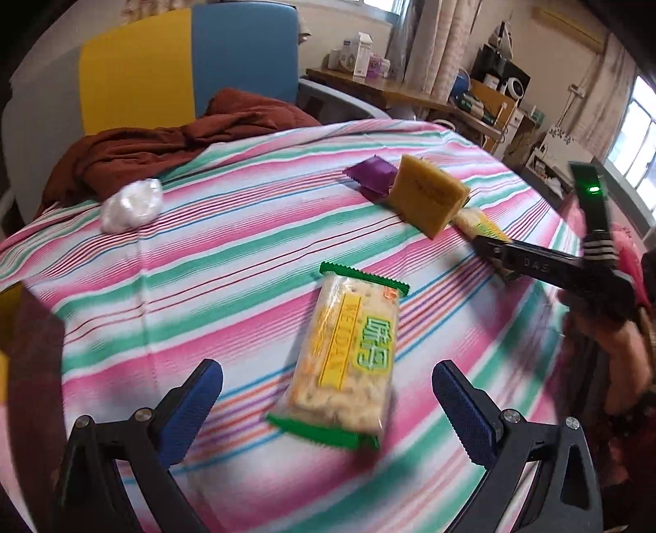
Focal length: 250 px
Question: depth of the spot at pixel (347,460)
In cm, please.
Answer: 10.6 centimetres

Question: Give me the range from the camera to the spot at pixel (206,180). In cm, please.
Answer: 22.9 centimetres

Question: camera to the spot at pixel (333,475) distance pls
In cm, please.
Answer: 10.0 centimetres

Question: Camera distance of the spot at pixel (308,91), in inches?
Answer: 26.1 inches

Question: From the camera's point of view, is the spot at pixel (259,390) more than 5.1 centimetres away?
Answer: Yes

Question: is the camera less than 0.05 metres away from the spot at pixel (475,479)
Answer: No

